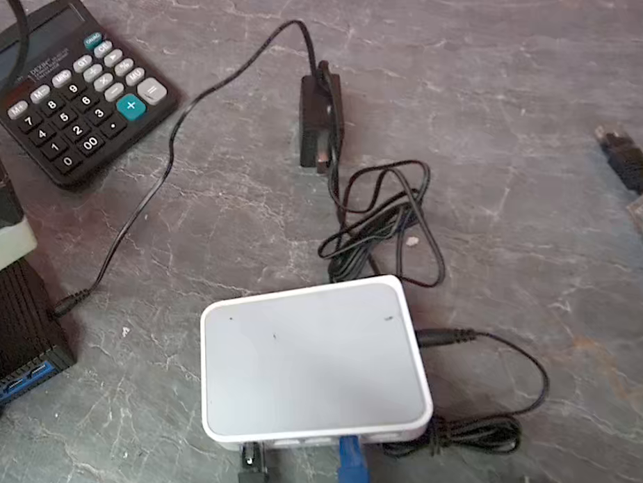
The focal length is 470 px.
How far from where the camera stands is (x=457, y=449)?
0.257 m

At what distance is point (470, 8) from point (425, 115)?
0.121 meters

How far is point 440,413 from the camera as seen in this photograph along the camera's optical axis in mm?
265

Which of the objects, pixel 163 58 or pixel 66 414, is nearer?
pixel 66 414

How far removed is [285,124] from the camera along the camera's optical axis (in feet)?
1.180

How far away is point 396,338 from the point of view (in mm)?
241

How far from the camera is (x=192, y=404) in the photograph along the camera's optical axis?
0.248 metres

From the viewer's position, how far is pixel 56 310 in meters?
0.253

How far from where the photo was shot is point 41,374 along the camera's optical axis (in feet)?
0.765

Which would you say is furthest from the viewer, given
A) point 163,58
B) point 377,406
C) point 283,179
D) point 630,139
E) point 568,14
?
point 568,14

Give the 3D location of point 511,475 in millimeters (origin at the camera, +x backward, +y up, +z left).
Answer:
(-254, -102, -82)

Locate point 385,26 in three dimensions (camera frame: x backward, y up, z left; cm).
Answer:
(-42.3, 16.6, -4.6)

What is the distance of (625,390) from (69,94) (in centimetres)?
38.1

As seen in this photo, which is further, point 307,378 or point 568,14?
point 568,14

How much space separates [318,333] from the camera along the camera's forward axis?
0.245 metres

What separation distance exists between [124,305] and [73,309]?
0.034 meters

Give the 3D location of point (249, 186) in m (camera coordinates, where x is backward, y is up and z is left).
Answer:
(-0.327, 0.036, 0.051)

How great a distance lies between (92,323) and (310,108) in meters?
0.192

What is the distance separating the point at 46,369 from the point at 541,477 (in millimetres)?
251

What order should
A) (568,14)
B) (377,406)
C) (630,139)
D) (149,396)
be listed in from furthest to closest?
(568,14) > (630,139) > (149,396) > (377,406)

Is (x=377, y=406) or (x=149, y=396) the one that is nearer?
(x=377, y=406)

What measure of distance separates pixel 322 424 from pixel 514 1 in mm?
369

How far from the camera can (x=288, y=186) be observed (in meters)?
0.330
